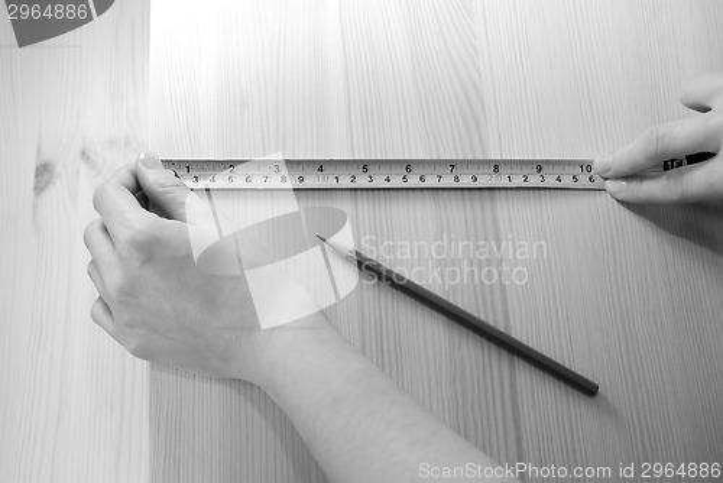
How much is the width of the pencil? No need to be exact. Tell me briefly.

In reality, the pencil is 8 mm wide.

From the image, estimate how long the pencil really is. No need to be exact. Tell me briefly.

Judging from the image, the pencil is about 182 mm long.

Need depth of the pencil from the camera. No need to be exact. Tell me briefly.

The camera sees the pencil at a depth of 434 mm.

